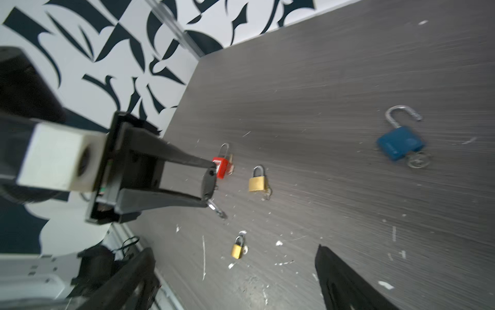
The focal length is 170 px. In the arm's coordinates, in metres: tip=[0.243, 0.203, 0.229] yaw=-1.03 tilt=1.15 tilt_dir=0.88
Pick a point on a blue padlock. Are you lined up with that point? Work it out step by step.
Blue padlock: at (400, 143)
Going straight down, the gripper lands at: (327, 265)
Offset right in the picture ≈ 0.132 m
Offset up in the picture ≈ 0.131 m
Picture right, in the arm's axes = (cos(yaw), sin(yaw)) = (cos(-1.03), sin(-1.03)) = (0.515, -0.857)
Picture up, in the arm's axes = (-sin(yaw), cos(yaw)) = (0.857, 0.515)
Move = offset right × picture right + offset up × picture up = 0.132 × (0.515, -0.857) + 0.131 × (0.857, 0.515) = (0.180, -0.046) m
New position = tip + move = (0.243, 0.203) + (0.180, -0.046) = (0.423, 0.157) m
Length of the move = √(0.180² + (-0.046)²) = 0.186 m
Lined up (within 0.02 m)? 0.186 ≥ 0.02, so no
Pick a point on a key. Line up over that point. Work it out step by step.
Key: at (418, 161)
Going straight down, the gripper lands at: (327, 265)
Offset right in the picture ≈ 0.142 m
Offset up in the picture ≈ 0.107 m
Picture right, in the arm's axes = (cos(yaw), sin(yaw)) = (cos(-1.03), sin(-1.03)) = (0.515, -0.857)
Picture up, in the arm's axes = (-sin(yaw), cos(yaw)) = (0.857, 0.515)
Move = offset right × picture right + offset up × picture up = 0.142 × (0.515, -0.857) + 0.107 × (0.857, 0.515) = (0.165, -0.067) m
New position = tip + move = (0.243, 0.203) + (0.165, -0.067) = (0.408, 0.136) m
Length of the move = √(0.165² + (-0.067)²) = 0.178 m
Lined up before moving (within 0.02 m)? 0.178 ≥ 0.02, so no
